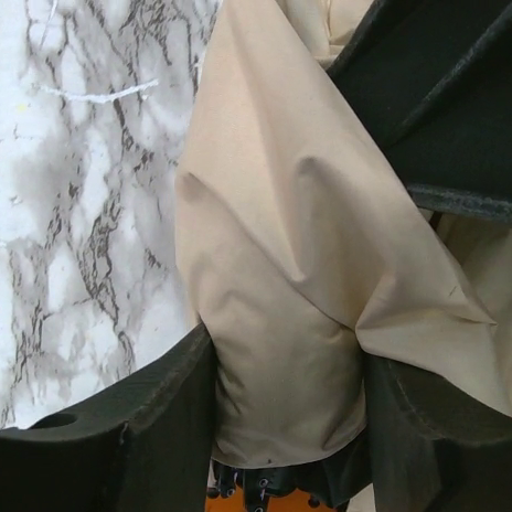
Distance of the beige fabric @ (319, 267) from the gripper fingertips? Roughly is fine. Don't use digits.
Answer: Fifty-one millimetres.
